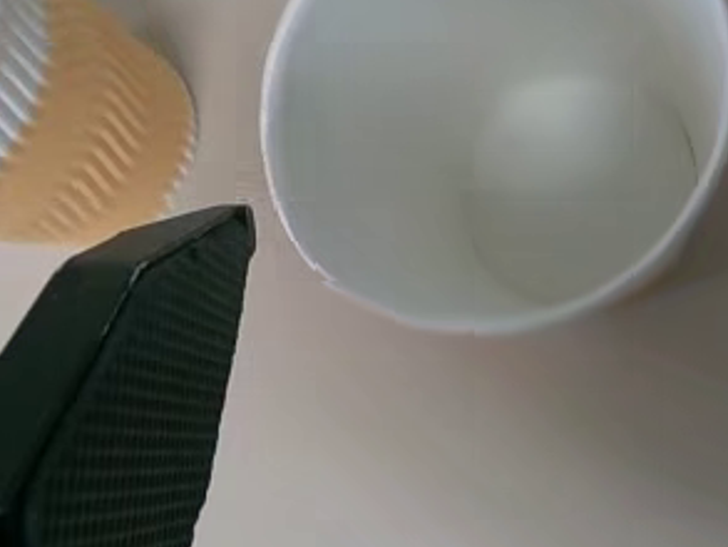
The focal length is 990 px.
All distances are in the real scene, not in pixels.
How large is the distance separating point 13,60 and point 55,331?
0.140 m

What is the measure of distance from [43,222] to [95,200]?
13 millimetres

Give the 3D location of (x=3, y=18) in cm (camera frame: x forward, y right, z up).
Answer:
(19.2, -6.9, 4.9)

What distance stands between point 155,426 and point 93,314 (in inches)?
0.43

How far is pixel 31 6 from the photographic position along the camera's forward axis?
0.651 ft

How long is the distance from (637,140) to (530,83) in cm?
2.9

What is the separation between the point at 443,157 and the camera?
218 millimetres

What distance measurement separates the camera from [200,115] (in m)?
0.265

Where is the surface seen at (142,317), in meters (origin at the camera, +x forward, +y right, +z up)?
(0.077, -0.016, -0.003)

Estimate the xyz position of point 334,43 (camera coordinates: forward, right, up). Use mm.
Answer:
(175, -5, 41)

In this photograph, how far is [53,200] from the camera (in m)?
0.231

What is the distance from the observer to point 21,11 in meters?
0.195

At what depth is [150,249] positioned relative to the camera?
3.30 inches

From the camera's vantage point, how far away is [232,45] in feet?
0.868

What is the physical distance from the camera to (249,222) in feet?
0.350

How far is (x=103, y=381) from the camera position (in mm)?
70
